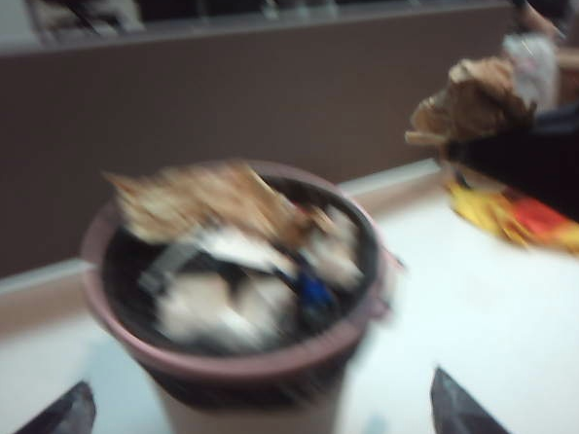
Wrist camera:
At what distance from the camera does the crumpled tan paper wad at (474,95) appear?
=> Measured from the camera, the crumpled tan paper wad at (474,95) is 20.3cm away.
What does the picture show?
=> A blurry view of a pink-rimmed bin with a dark liner, filled with crumpled paper and other trash, on a white surface, with a dark gripper holding a brown crumpled item at the right.
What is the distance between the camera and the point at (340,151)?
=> The point at (340,151) sits 83.0cm from the camera.
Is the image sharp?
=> No, the image is noticeably blurry.
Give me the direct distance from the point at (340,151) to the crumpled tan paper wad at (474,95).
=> Going straight from the point at (340,151) to the crumpled tan paper wad at (474,95) covers 63.1cm.
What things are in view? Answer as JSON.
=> ["pink-rimmed bin", "dark bin liner", "crumpled tan paper", "white crumpled trash", "blue item", "dark gripper", "brown crumpled item", "yellow and red item", "white surface", "dark panel"]
